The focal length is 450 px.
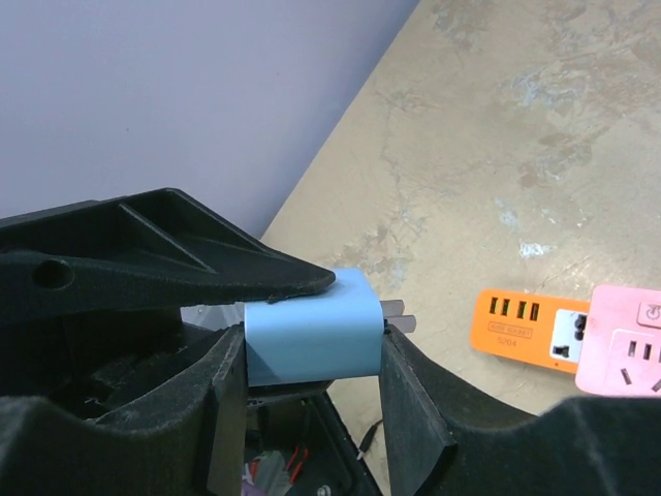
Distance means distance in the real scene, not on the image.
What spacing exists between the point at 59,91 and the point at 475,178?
0.435 metres

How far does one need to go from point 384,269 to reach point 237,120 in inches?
10.58

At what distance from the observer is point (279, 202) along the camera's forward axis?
0.658 meters

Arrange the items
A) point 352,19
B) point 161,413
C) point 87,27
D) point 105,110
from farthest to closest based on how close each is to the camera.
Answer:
point 352,19 → point 105,110 → point 87,27 → point 161,413

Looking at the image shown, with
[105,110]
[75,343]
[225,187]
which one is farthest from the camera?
[225,187]

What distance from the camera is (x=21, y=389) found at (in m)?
0.139

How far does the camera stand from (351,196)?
1.773ft

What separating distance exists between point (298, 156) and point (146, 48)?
232 mm

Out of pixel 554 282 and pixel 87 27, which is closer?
pixel 554 282

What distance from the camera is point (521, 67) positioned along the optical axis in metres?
0.422

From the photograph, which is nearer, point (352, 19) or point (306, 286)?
point (306, 286)

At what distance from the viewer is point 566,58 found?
39.2 cm

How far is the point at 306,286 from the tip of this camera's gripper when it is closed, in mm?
20

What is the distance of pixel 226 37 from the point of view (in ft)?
1.657

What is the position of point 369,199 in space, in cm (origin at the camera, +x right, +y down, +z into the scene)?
(4.4, -5.5, 51.7)

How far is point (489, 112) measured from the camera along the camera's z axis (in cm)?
43.3

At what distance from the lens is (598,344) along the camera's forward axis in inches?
9.28

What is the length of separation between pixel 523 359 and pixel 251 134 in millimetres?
422

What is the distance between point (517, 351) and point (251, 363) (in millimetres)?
268

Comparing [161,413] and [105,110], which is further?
[105,110]

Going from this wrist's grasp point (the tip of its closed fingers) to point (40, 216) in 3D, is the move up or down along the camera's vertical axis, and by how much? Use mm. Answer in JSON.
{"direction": "up", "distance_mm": 38}

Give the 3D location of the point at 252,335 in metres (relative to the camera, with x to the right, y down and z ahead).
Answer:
(-0.022, 0.025, 0.125)

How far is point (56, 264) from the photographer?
0.392 ft

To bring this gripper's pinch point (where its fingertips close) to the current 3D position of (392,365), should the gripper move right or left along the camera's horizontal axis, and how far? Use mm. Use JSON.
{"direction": "right", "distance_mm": 19}

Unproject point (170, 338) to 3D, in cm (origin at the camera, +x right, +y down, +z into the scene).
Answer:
(-6.5, 3.7, 18.1)

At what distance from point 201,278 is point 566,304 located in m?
0.268

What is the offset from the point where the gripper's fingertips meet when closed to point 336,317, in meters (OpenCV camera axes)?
(0.006, -0.008, -0.017)
